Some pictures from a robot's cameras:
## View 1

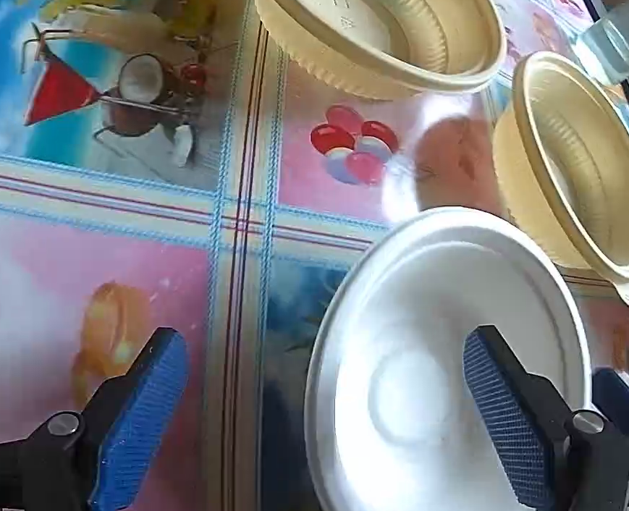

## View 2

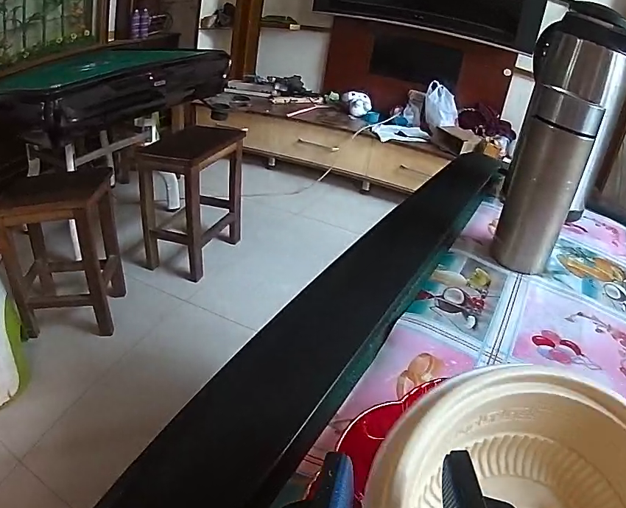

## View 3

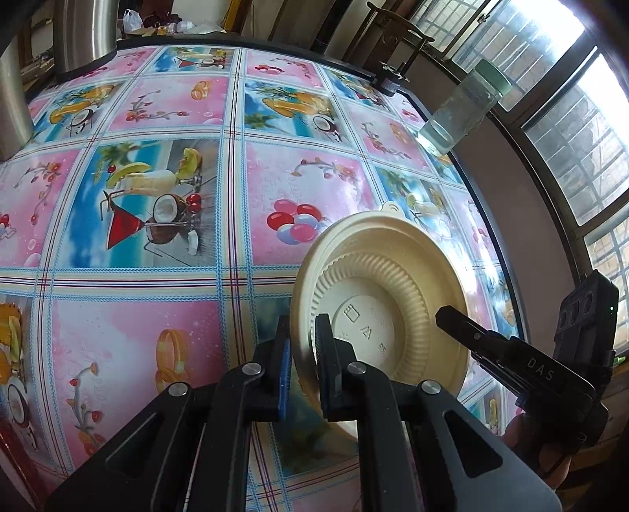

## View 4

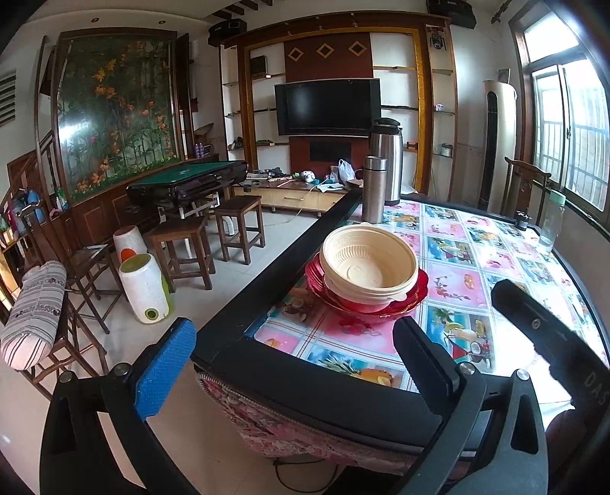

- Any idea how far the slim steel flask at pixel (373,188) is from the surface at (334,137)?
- roughly 225.9 cm
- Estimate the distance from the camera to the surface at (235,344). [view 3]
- roughly 13.4 cm
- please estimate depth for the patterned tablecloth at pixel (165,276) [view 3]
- roughly 13.5 cm
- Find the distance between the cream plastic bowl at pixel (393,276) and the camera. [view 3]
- roughly 17.5 cm
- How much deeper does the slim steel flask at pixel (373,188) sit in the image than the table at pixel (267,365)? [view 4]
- roughly 33.4 cm
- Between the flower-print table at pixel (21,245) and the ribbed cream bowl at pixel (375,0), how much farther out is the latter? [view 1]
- roughly 10.2 cm
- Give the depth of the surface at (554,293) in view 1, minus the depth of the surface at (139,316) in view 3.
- 4.6 cm
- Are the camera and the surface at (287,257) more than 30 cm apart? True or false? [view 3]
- false
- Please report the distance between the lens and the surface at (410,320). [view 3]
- roughly 17.3 cm
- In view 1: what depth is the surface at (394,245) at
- roughly 13.3 cm
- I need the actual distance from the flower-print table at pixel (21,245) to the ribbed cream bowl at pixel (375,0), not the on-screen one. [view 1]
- roughly 22.6 cm
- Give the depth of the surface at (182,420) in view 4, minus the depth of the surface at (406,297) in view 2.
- 38.7 cm
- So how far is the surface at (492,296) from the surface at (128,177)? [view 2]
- roughly 247.5 cm
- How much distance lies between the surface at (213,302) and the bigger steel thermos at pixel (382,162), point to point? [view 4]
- roughly 131.8 cm
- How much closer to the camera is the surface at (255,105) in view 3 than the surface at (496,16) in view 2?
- 173.8 cm
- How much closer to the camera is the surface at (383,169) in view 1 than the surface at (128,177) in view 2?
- 226.7 cm
